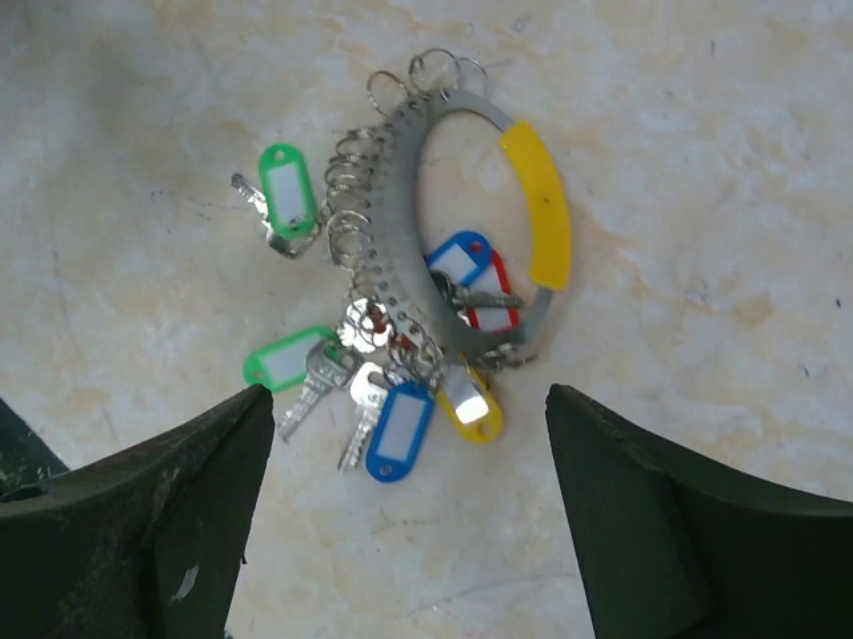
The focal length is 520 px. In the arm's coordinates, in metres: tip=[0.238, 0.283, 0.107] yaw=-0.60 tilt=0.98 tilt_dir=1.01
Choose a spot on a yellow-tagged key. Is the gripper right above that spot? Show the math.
Yellow-tagged key: pixel (467, 402)
Where the gripper would land: (427, 389)
Gap right in the picture: about 0.018 m
Gap up in the picture: about -0.006 m
Picture right, in the arm's axes = (cos(yaw), sin(yaw)) = (cos(-0.60), sin(-0.60)) = (0.825, -0.565)
Picture up, in the arm's axes = (-sin(yaw), cos(yaw)) = (0.565, 0.825)
Move = gap right * picture right + gap up * picture up = 0.018 * (0.825, -0.565) + (-0.006) * (0.565, 0.825) = (0.011, -0.015) m
Goal = tip + move = (0.238, 0.283) + (0.011, -0.015) = (0.249, 0.268) m
Distance to move = sqrt(0.011^2 + (-0.015)^2) = 0.019 m
Lined up (within 0.02 m)? 0.019 < 0.02, so yes
